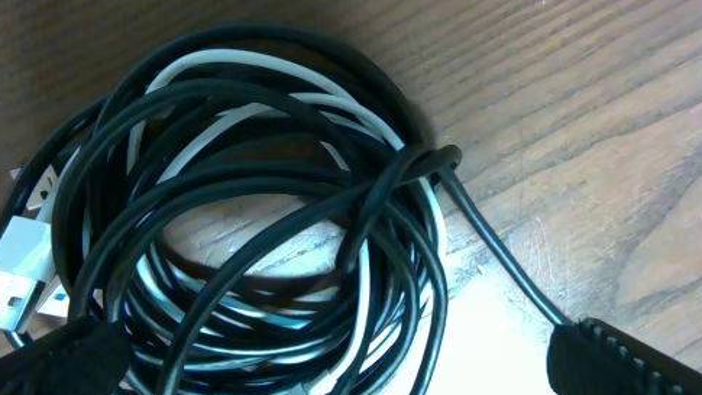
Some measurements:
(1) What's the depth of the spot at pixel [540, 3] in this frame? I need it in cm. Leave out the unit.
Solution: 14.6
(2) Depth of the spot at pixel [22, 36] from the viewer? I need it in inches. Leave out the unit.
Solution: 4.9
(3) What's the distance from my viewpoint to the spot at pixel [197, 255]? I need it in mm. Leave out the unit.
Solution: 143
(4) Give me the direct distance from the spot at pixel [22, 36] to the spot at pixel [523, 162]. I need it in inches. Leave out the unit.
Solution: 6.0
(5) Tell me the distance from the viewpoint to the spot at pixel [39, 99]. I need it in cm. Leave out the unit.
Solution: 12.7
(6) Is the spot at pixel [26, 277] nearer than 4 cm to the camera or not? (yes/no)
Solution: no
